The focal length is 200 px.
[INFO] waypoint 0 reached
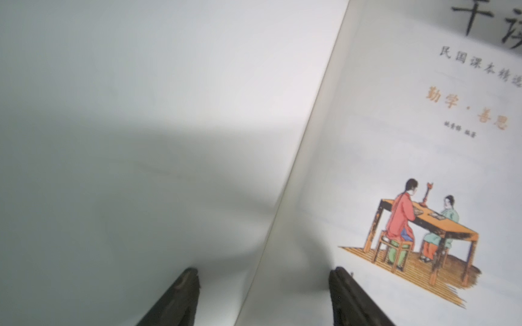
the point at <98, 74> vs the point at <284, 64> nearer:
the point at <98, 74>
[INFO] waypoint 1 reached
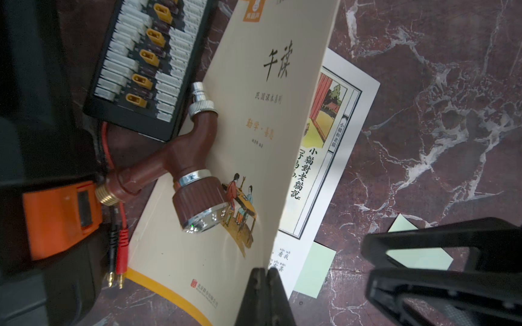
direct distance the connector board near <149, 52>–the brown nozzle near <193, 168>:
3.8 inches
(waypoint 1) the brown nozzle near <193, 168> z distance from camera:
6.0 inches
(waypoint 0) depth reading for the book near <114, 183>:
3.6 inches
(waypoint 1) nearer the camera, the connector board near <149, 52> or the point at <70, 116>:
the point at <70, 116>
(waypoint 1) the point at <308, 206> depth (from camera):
8.2 inches
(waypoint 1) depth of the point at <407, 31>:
8.5 inches
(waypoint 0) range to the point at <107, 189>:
3.6 inches
